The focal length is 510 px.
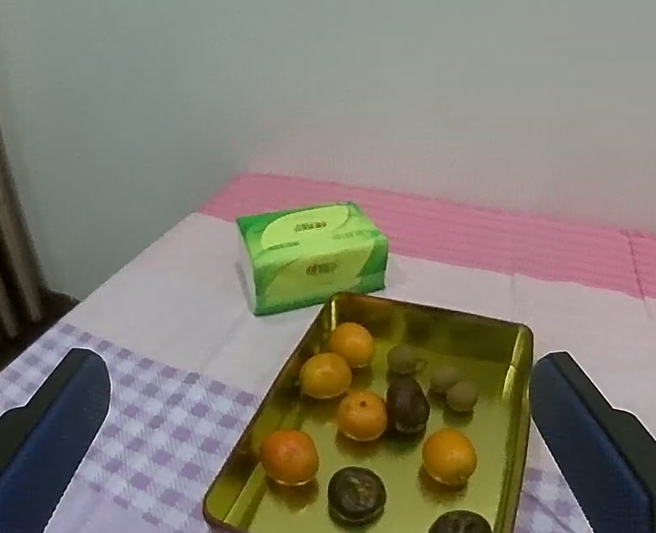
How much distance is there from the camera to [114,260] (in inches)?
40.35

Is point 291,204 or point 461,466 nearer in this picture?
point 461,466

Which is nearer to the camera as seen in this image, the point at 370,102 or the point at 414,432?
the point at 414,432

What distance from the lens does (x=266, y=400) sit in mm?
343

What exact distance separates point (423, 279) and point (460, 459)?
0.819ft

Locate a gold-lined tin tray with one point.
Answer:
(519, 396)

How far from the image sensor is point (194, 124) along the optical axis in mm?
765

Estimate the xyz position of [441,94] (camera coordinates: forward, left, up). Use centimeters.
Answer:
(60.5, -14.4, 21.3)

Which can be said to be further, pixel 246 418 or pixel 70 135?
pixel 70 135

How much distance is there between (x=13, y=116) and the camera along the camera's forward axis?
0.925 meters

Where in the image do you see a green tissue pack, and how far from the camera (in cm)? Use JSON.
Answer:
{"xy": [311, 255], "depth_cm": 47.4}

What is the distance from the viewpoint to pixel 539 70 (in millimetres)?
542

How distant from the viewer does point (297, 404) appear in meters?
0.394

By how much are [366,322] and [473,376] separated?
0.344 ft

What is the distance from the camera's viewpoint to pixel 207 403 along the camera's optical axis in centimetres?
39.6

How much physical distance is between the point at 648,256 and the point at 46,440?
651 millimetres

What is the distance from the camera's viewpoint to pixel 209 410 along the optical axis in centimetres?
39.0

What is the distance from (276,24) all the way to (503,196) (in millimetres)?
381

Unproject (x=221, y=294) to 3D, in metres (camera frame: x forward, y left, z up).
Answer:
(0.519, 0.109, -0.030)
